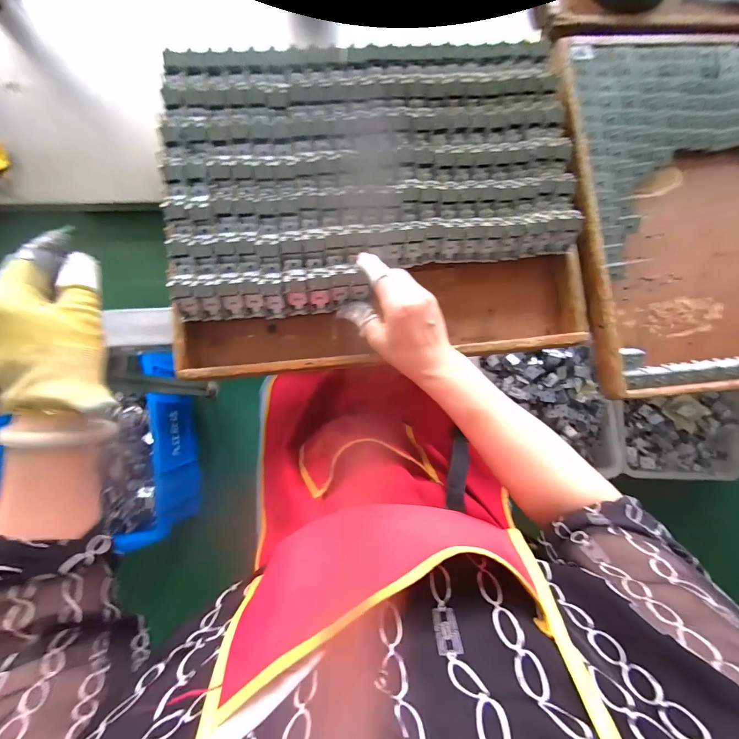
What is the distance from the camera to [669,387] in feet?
1.401

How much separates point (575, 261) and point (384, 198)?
0.256m

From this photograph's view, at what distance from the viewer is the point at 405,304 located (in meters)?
0.325

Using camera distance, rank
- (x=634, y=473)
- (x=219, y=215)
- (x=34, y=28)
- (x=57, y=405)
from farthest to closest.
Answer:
(x=634, y=473) → (x=34, y=28) → (x=219, y=215) → (x=57, y=405)

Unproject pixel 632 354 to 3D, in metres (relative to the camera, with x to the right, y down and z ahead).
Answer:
(0.328, -0.019, 0.422)

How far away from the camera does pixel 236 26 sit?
0.563 m

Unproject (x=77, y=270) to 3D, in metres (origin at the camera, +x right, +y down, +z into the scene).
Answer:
(-0.252, -0.085, 0.292)

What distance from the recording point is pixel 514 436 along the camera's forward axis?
34.6cm

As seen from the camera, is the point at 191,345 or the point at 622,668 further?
the point at 191,345

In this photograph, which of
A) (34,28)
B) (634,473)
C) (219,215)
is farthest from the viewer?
(634,473)

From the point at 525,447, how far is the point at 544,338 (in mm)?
153

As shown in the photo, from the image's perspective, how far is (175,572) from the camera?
92.1cm

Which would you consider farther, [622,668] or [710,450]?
[710,450]

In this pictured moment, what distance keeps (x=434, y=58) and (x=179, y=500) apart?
1180 millimetres

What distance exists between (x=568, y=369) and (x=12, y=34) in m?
1.225

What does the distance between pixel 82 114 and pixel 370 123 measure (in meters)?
0.414

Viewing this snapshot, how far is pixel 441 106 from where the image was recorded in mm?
411

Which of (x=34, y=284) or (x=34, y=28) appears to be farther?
(x=34, y=28)

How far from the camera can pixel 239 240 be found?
369 mm

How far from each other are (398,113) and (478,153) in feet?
0.353

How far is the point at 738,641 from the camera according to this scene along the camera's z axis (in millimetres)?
179

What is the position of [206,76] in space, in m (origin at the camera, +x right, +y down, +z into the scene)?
(-0.189, -0.339, 0.391)

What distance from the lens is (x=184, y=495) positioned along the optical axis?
104.5cm
